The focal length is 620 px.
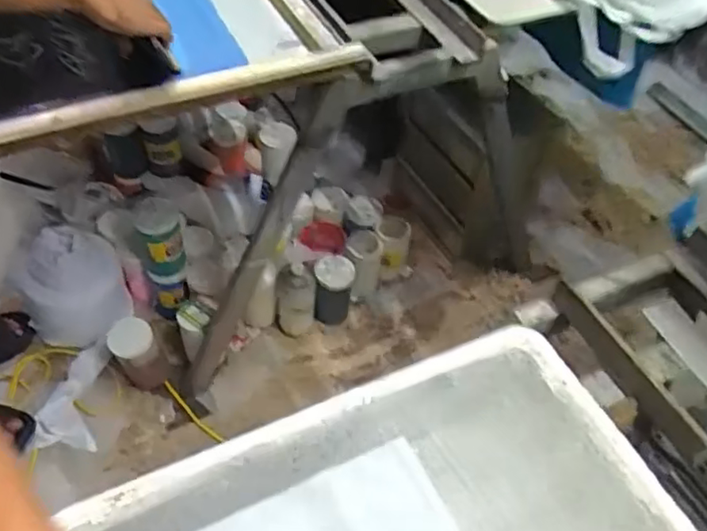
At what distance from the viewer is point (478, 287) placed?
5.338 ft

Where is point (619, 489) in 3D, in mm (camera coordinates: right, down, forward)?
(235, 198, 553)

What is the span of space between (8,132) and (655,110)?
70.17 inches

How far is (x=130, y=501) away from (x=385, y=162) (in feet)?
4.495

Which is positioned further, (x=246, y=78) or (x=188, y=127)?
(x=188, y=127)

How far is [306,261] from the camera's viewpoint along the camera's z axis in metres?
1.484

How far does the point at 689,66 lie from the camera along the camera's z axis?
1989 millimetres

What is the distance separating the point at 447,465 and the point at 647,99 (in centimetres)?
166.3

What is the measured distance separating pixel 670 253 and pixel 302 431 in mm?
487

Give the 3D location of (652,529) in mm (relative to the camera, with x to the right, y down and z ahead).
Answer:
(254, 225, 530)

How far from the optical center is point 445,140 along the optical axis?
1.550m

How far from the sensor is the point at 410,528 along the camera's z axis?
1.721ft

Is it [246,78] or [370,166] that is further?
[370,166]

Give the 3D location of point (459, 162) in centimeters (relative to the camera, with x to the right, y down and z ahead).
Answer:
(26.1, -25.5, 156.2)

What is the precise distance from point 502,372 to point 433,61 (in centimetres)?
55.0

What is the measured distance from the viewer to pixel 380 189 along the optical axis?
1.835 metres

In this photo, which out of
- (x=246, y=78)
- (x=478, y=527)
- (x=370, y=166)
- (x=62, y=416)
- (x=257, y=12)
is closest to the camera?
(x=478, y=527)

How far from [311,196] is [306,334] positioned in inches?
13.58

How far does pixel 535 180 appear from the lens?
4.841 feet

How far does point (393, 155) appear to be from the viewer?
1734mm

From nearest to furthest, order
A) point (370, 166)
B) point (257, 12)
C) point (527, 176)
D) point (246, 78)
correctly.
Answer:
point (246, 78) < point (257, 12) < point (527, 176) < point (370, 166)

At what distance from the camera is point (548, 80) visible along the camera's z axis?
1915 mm
